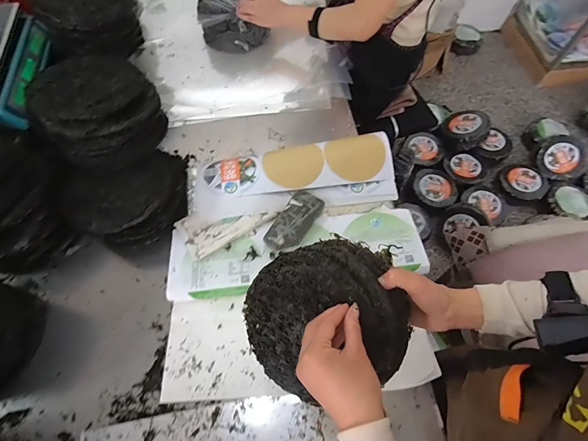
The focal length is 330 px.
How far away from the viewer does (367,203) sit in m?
0.707

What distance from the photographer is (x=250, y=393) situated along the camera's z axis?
0.569 m

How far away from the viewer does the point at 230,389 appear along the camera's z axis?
0.568m

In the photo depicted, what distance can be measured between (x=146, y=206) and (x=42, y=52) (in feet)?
1.888

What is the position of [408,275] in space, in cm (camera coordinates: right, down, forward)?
(13.8, 6.6, 39.3)

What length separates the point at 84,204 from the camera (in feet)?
2.032

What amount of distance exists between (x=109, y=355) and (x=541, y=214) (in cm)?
169.7

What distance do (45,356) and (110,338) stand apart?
0.111 m

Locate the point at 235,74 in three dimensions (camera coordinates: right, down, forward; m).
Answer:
(-0.183, -0.455, 1.021)

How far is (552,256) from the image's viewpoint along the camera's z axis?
0.840 meters

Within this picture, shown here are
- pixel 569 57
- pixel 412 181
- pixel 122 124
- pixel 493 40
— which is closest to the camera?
pixel 122 124

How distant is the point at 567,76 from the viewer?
1.921m

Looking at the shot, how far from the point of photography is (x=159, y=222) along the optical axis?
65.4 centimetres

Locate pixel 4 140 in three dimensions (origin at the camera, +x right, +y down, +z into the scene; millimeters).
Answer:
(-526, -146, 594)

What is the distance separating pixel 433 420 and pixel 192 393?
1.358 ft

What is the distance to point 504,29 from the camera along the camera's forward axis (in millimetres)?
2196

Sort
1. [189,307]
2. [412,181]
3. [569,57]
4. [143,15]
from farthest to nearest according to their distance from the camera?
1. [569,57]
2. [412,181]
3. [143,15]
4. [189,307]

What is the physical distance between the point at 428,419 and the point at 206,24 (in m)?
1.060

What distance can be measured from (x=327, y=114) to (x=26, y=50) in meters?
0.739

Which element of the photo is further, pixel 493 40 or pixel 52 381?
pixel 493 40

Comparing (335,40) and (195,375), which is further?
(335,40)

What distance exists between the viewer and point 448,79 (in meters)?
1.979

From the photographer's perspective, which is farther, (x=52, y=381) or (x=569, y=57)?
(x=569, y=57)
